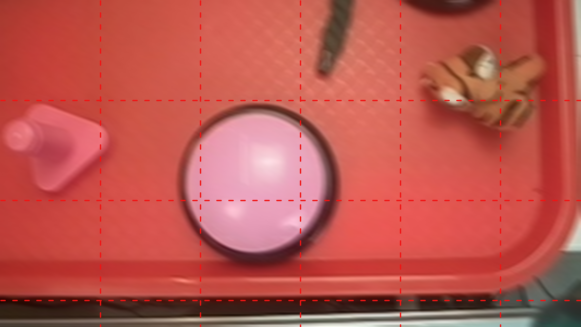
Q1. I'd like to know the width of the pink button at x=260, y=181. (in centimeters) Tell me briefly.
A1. Around 7.8 cm across.

